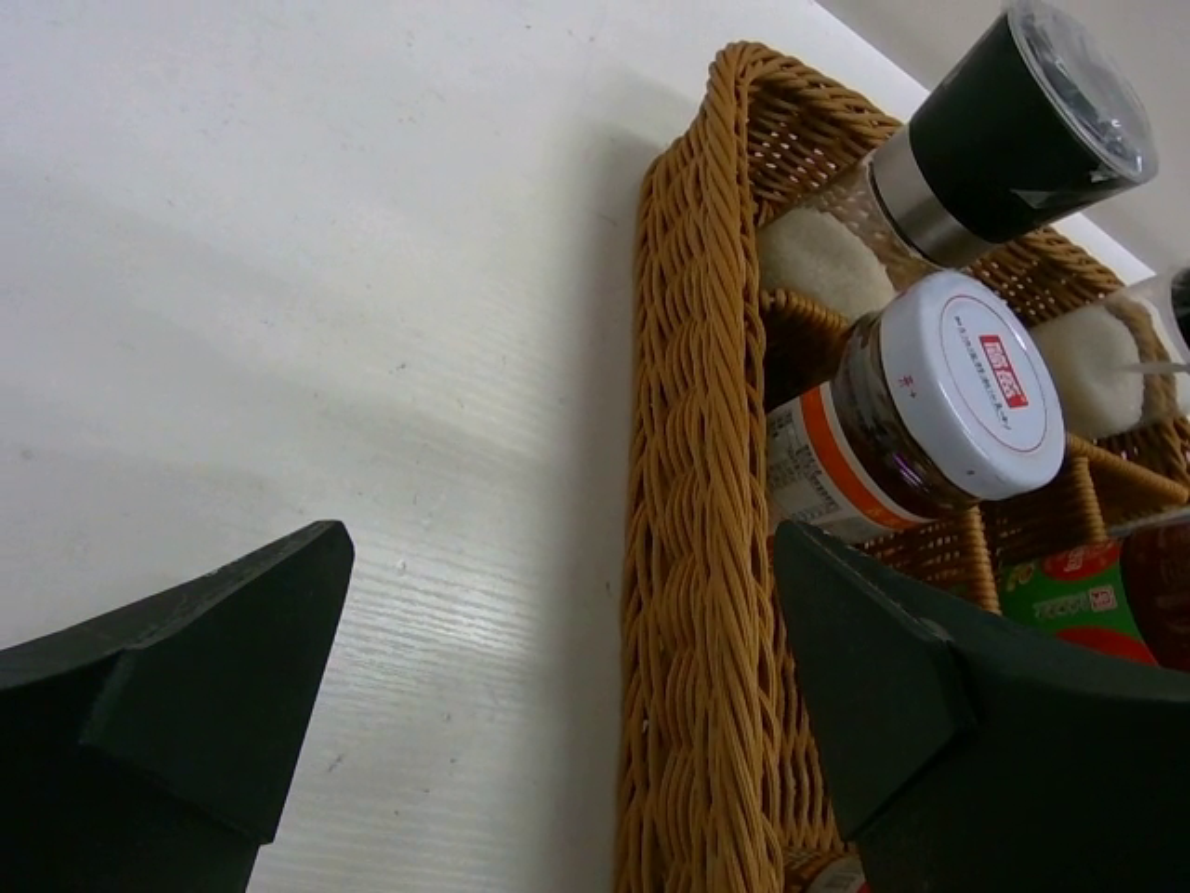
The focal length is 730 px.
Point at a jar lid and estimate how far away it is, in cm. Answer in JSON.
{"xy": [969, 380], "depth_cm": 17.9}
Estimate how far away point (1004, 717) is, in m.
0.066
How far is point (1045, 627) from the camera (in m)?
0.226
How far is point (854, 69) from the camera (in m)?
0.453
